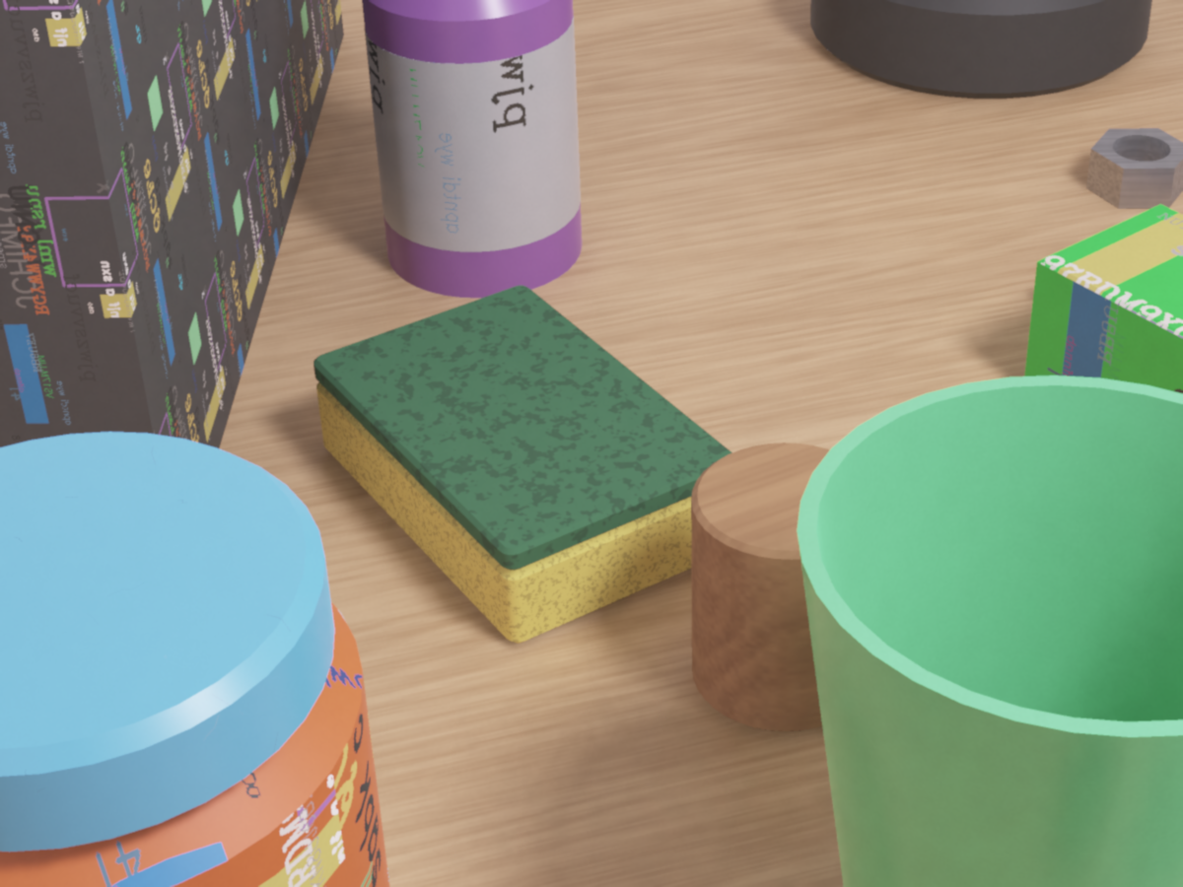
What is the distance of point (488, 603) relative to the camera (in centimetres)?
45.8

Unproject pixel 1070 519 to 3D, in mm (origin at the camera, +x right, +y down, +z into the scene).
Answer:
(84, 13, 362)

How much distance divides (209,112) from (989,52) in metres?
0.268

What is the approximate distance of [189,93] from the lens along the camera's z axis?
49.3 cm

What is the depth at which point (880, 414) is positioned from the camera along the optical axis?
34.5cm

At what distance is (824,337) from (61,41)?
233 millimetres

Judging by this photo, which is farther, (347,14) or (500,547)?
(347,14)

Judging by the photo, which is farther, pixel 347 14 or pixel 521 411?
pixel 347 14

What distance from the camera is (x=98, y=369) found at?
445mm

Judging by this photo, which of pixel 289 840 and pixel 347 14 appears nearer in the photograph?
pixel 289 840

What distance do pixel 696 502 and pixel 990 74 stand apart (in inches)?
11.65

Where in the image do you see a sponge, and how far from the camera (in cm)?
(518, 457), 46.8 cm

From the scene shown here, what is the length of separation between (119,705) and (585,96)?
488mm

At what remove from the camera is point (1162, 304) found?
49.1 cm

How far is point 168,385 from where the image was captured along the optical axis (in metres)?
0.469

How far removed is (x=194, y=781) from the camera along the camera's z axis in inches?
8.72

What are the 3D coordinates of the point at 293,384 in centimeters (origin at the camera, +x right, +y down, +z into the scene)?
(-7.9, -1.6, 54.5)

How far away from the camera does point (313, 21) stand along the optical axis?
66.5 cm
